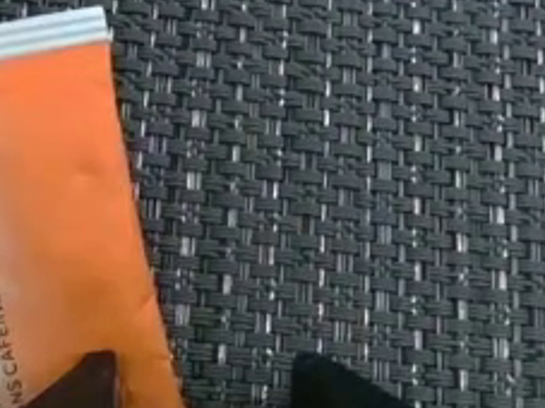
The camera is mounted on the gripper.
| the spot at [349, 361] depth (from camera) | 4.6 inches. |
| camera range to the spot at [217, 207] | 4.7 inches. |
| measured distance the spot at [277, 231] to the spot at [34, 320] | 1.5 inches. |
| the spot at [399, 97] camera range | 5.2 inches. |
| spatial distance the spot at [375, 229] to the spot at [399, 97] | 0.9 inches. |
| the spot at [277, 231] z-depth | 4.7 inches. |
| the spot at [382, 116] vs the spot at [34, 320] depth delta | 1.0 inches. |
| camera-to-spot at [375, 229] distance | 4.9 inches. |
